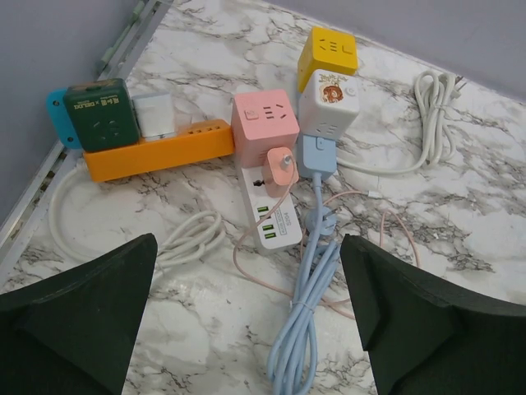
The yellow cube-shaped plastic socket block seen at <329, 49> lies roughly 32.9 centimetres from the fingertips.
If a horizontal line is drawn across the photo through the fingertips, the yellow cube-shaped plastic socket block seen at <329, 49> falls above it.
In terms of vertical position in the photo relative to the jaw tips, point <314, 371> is further down.
